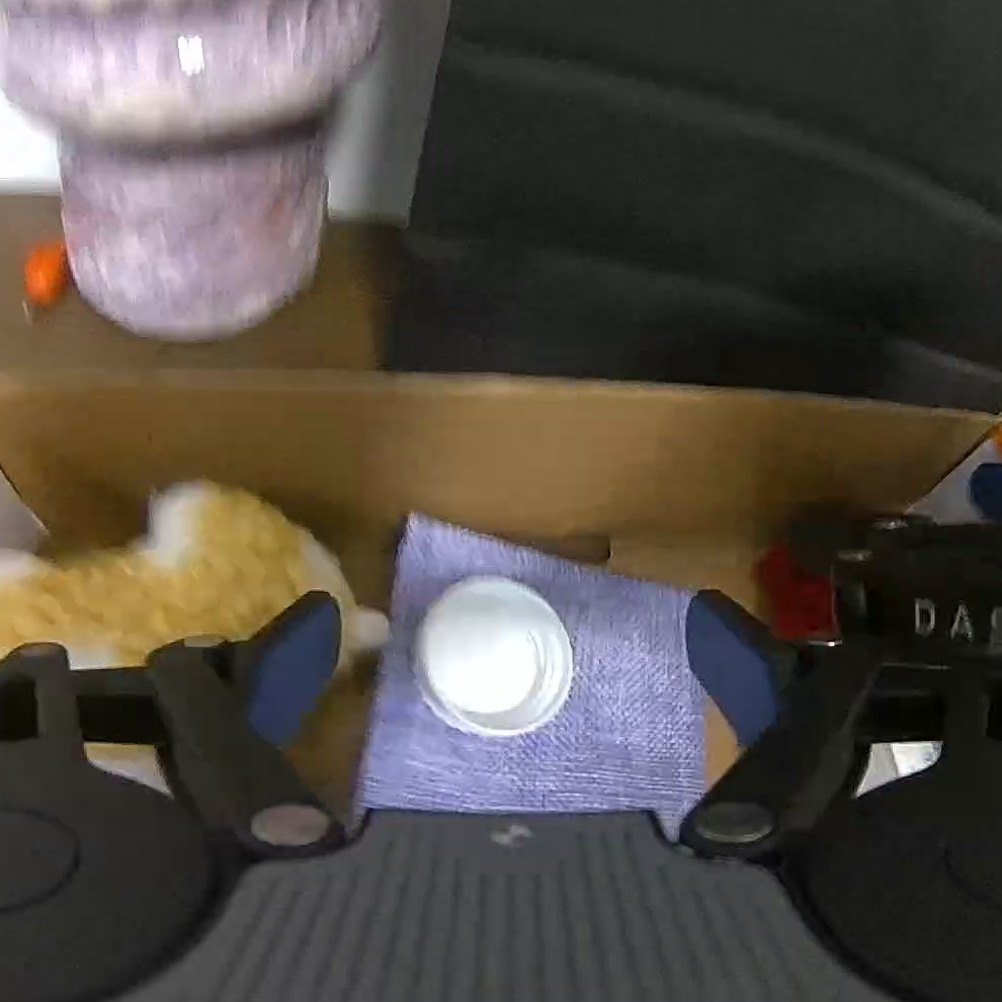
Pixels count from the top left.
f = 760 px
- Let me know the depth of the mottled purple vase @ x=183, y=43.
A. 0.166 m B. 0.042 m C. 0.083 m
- A
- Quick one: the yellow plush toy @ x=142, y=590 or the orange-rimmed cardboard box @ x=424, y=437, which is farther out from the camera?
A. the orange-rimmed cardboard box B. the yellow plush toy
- A
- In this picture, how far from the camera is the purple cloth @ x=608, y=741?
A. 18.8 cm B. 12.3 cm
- A
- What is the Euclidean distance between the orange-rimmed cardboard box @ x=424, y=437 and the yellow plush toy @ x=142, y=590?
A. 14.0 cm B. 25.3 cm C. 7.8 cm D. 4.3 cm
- C
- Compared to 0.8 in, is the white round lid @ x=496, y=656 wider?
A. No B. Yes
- B
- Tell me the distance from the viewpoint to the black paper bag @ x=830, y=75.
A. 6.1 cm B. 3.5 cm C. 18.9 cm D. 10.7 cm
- C
